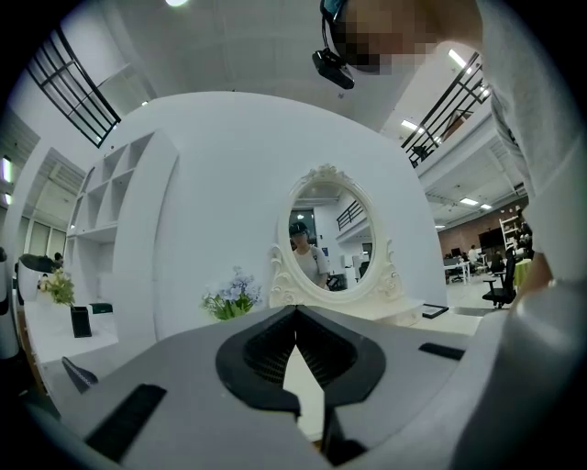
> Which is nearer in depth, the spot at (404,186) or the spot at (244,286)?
spot at (244,286)
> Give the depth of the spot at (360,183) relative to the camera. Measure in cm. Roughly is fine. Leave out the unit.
75
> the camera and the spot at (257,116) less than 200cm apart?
yes
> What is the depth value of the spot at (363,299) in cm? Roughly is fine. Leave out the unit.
60
